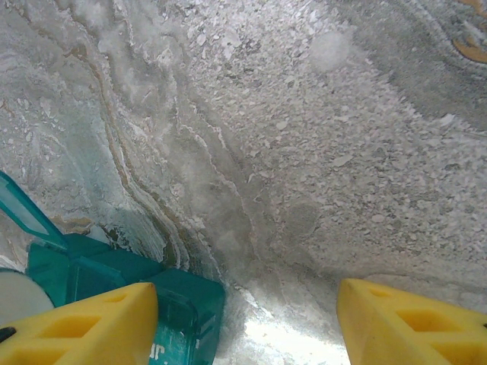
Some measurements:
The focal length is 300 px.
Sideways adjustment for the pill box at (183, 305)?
left by 2.1 centimetres
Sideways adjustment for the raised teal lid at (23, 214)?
left by 8.2 centimetres
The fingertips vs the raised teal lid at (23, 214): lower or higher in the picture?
lower
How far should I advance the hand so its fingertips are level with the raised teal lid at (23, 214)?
2.4 centimetres
